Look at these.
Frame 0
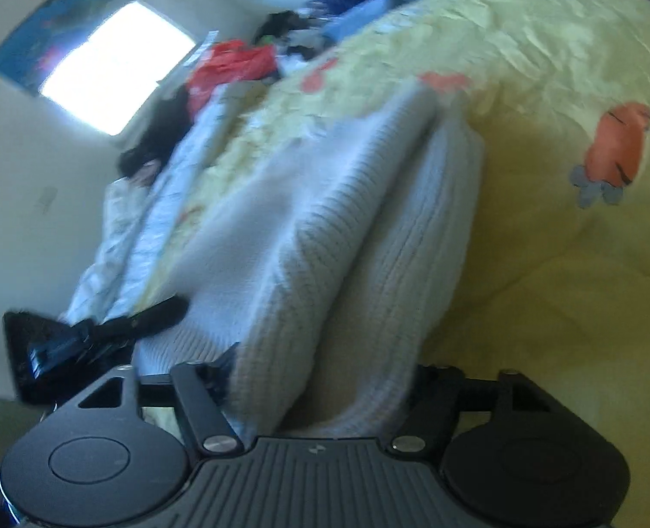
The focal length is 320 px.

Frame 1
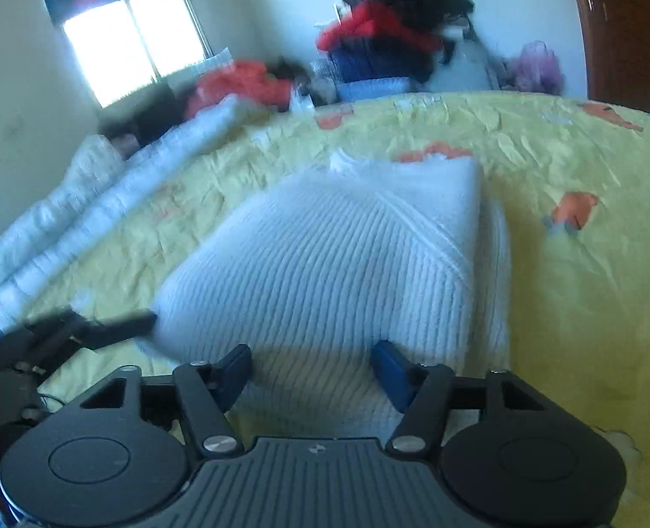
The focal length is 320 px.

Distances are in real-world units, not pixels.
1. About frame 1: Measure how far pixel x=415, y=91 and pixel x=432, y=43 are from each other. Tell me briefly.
It comes to 103.2cm.
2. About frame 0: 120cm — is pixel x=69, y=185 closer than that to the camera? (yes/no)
no
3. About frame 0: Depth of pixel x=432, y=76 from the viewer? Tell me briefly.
It's 28.3cm away.
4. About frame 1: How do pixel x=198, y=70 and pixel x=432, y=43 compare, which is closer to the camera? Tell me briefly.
Pixel x=432, y=43, I think.
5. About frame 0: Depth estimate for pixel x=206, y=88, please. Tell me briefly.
90.6cm or so.
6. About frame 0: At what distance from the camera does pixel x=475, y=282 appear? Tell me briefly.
I'd say 15.8cm.
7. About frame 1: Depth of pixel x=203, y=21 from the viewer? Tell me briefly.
The depth is 195.1cm.
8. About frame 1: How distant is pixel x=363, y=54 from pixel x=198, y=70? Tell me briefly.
Approximately 128.8cm.
